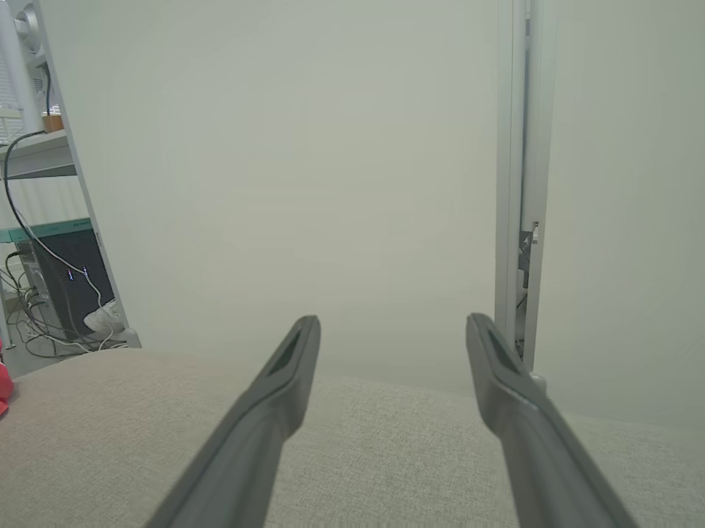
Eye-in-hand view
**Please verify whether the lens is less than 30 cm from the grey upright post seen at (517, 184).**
no

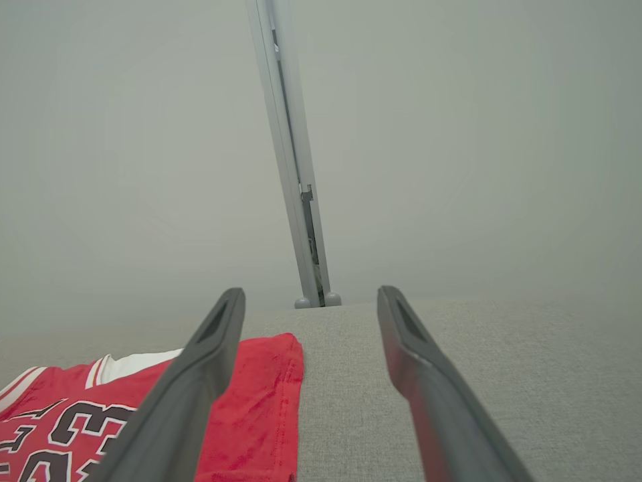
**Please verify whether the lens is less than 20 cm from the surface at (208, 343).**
yes

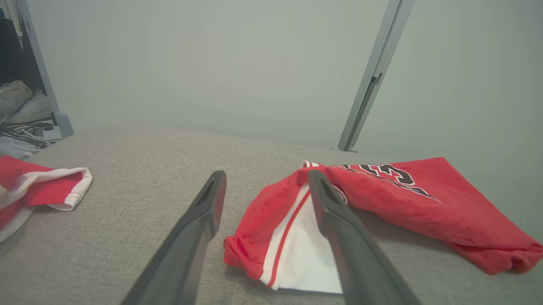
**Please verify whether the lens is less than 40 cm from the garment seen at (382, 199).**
yes

